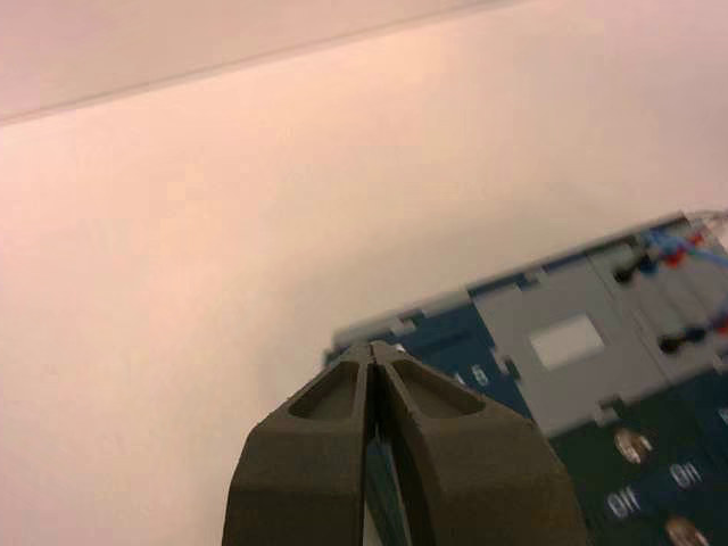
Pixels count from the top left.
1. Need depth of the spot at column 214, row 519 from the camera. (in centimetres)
34.7 cm
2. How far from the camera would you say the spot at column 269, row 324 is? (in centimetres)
41.6 cm
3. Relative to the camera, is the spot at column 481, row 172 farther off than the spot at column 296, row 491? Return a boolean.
true
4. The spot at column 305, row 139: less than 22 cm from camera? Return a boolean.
false
